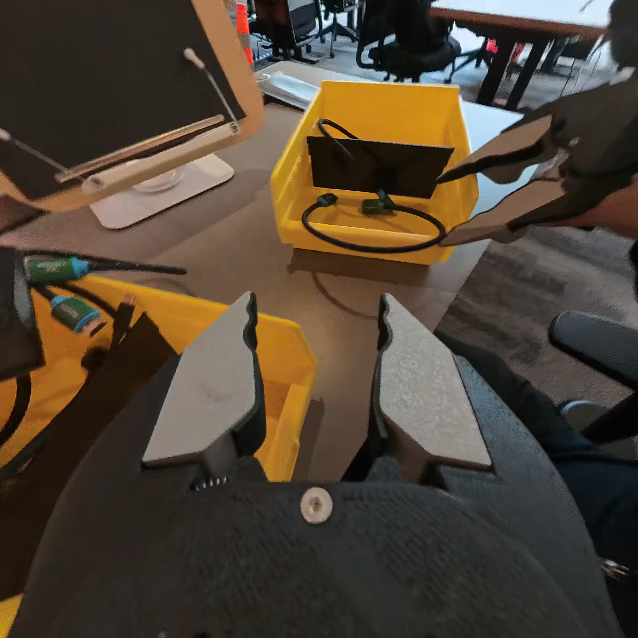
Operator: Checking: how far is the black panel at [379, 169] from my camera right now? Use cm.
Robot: 39
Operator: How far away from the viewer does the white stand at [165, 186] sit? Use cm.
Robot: 45
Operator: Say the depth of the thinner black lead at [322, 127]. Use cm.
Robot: 37
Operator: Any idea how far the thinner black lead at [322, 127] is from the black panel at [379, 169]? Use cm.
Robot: 10
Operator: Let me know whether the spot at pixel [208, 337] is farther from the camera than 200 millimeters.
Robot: no
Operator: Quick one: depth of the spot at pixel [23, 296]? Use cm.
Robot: 18
